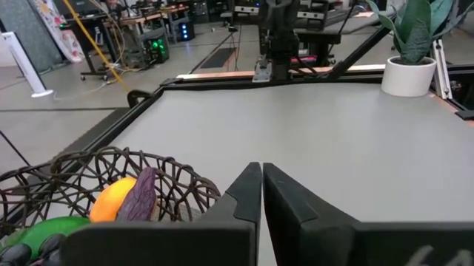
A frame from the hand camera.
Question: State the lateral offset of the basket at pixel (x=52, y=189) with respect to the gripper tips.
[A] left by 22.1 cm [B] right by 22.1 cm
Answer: A

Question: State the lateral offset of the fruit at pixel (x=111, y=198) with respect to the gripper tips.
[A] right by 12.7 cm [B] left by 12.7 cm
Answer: B

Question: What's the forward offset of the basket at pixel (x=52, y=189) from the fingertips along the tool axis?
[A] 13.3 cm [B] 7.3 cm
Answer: A

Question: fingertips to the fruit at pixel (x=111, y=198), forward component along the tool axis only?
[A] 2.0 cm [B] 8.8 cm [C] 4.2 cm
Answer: B

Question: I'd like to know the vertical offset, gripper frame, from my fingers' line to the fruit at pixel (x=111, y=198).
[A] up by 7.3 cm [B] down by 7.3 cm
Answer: B

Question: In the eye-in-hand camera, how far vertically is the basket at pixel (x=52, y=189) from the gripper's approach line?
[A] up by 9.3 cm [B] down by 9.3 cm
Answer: B

